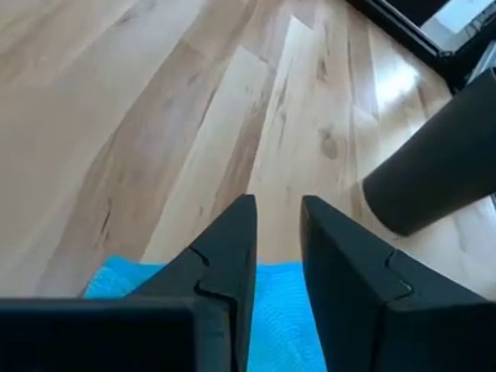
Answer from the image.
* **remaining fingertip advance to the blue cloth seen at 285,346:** 6.3 cm
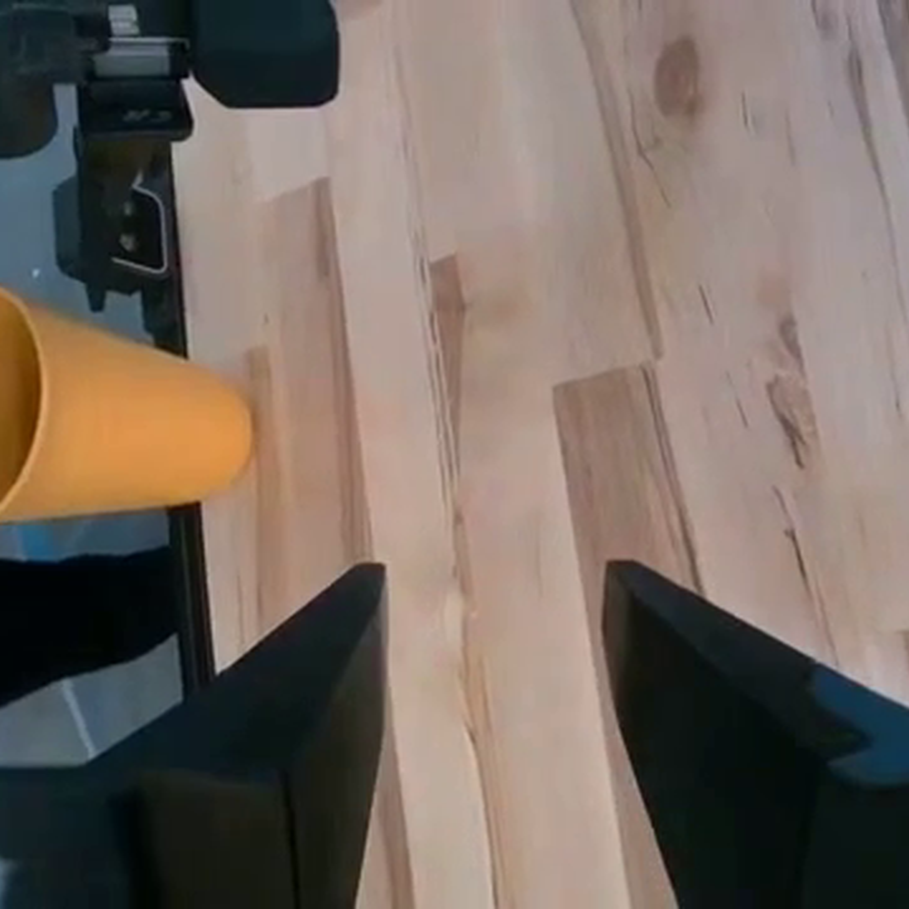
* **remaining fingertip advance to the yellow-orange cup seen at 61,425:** 16.5 cm
